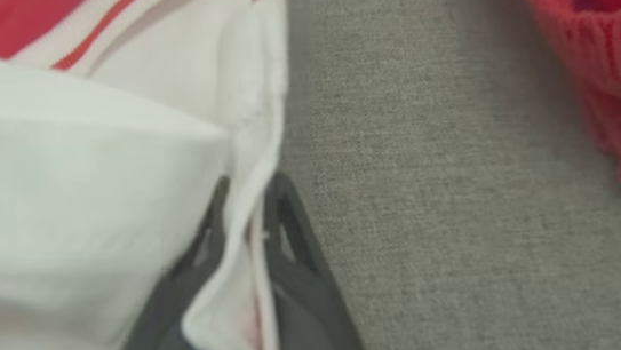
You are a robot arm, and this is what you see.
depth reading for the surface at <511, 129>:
159 mm
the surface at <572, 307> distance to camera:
136 mm
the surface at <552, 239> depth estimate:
144 mm
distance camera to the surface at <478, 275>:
137 mm
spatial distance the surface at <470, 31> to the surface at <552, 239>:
68 mm
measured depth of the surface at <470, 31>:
176 mm
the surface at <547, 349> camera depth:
131 mm
